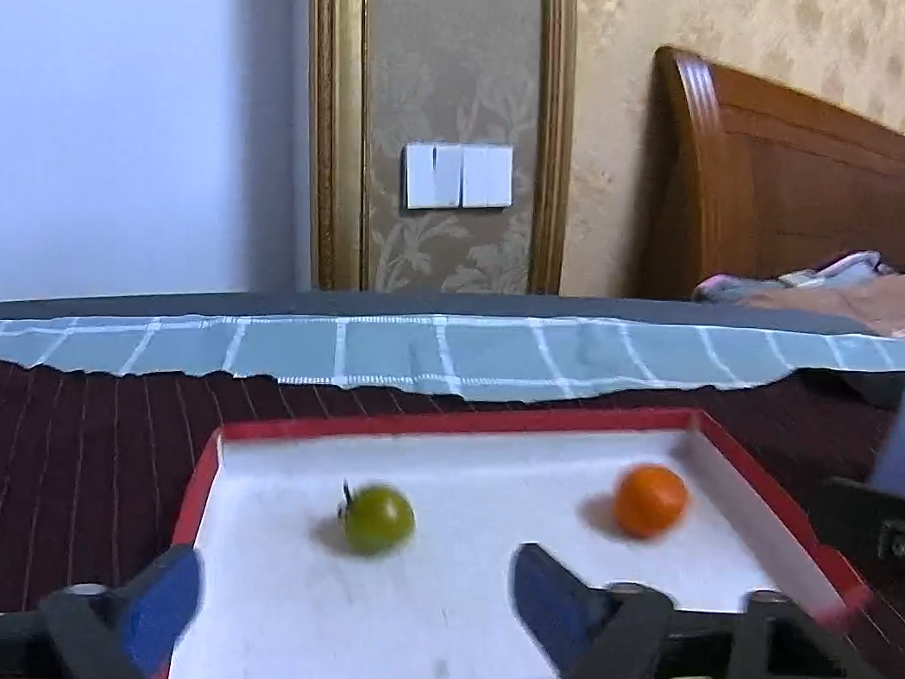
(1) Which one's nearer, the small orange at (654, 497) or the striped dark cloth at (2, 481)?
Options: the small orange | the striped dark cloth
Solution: the small orange
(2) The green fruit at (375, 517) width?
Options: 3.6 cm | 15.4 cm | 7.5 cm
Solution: 3.6 cm
